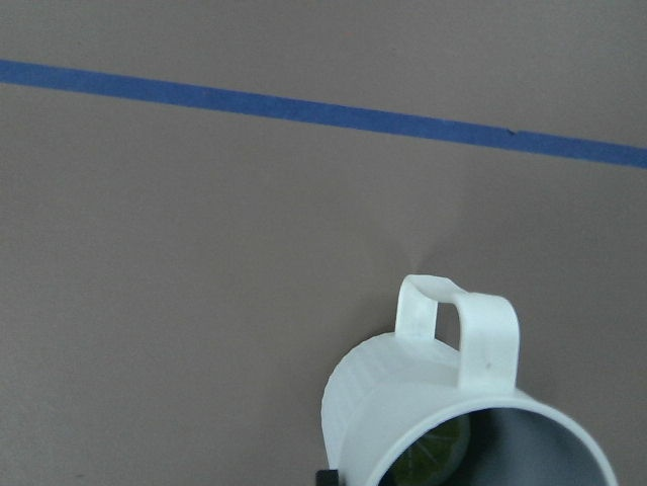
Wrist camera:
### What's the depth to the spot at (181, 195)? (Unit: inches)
8.6

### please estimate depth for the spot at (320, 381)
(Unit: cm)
22.9

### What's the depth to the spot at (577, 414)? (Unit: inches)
9.4

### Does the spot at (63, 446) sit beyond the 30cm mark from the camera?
No.

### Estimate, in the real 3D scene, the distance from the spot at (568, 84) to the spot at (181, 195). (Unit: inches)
7.6

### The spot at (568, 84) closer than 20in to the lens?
Yes.

